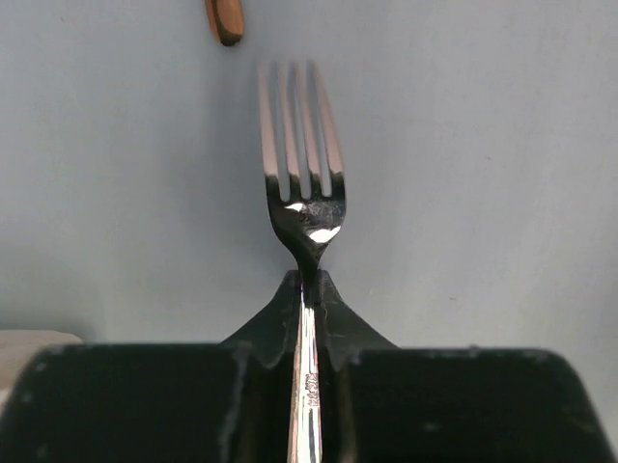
**Question:** The spot at 230,71 closer than 2 inches to the lens?
**Answer:** No

**Question:** I'm trying to tell which is farther from the camera, the spot at 543,324 or the spot at 186,71.
**Answer:** The spot at 543,324

**Question:** Compute the depth of the spot at 110,155 in camera coordinates.
**Answer:** 5 inches

**Question:** Find the distance between the spot at 366,151 and the camera.
**Answer:** 6 inches

**Question:** What's the distance to the spot at 290,167 from the camera position?
**Answer:** 5 inches

**Question:** how far is the spot at 453,84 from the spot at 186,71 in real life
**Answer:** 4 inches

**Question:** The spot at 366,151 to the spot at 110,155, how far?
**Answer:** 4 inches

**Question:** I want to know how far the spot at 290,167 is from the spot at 543,324.
**Answer:** 5 inches

